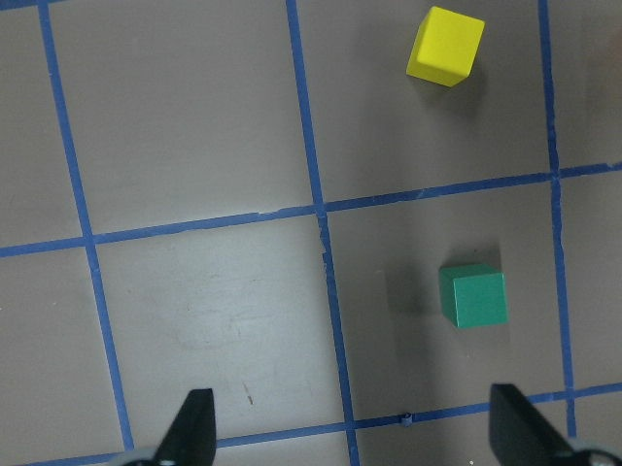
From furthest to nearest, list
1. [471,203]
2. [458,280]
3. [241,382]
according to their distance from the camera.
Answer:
[241,382], [471,203], [458,280]

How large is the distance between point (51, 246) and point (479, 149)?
45.7 centimetres

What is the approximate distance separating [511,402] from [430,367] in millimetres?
404

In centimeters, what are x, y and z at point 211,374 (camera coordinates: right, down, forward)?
(-11.9, 15.8, 50.5)

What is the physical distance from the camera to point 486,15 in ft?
1.447

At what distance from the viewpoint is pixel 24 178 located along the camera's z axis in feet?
1.538

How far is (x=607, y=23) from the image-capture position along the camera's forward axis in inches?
17.36

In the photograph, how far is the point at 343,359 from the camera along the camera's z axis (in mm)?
504

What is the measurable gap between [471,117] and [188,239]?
1.041 feet

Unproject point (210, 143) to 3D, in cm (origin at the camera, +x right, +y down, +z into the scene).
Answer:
(-11.1, -9.1, 46.5)

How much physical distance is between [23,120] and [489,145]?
1.552 ft

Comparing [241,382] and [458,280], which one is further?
[241,382]

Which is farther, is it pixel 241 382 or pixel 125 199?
pixel 241 382

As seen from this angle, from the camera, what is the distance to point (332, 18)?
17.59 inches

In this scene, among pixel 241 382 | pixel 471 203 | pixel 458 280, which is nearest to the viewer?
pixel 458 280

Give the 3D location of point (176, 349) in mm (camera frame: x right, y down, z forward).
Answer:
(-156, 130, 500)

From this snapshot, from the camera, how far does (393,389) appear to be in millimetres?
510

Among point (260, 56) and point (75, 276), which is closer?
point (260, 56)

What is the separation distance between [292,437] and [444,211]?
305mm

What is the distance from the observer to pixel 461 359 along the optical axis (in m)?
0.504

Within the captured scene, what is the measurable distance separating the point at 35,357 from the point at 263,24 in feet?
1.423

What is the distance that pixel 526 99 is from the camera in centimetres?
45.4

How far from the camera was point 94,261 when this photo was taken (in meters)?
0.483
